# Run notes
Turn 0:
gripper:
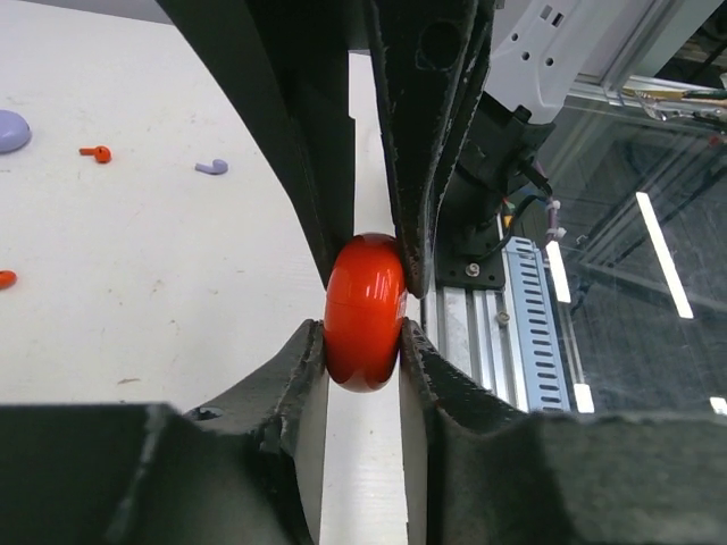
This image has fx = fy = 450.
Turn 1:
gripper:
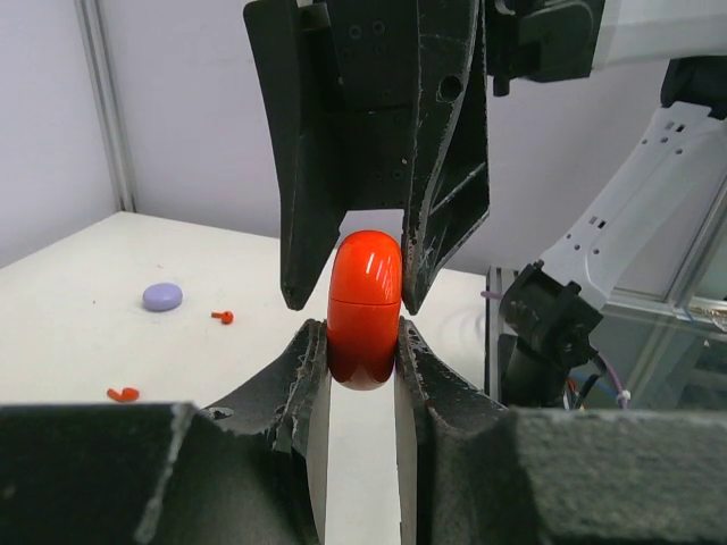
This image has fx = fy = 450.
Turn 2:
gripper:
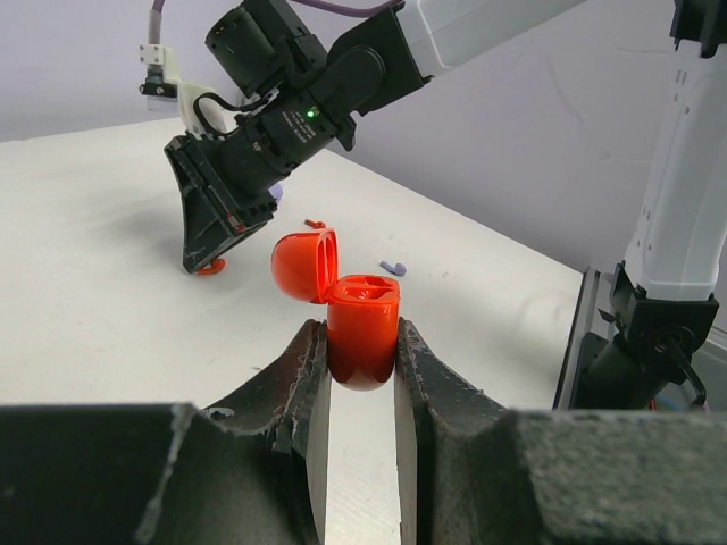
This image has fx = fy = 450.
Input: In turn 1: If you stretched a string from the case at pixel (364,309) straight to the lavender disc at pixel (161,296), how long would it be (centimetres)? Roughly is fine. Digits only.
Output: 54
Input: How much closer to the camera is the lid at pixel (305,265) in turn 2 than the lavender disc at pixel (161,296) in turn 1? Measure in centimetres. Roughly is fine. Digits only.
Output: 47
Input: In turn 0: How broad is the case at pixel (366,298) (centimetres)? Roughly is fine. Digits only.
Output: 2
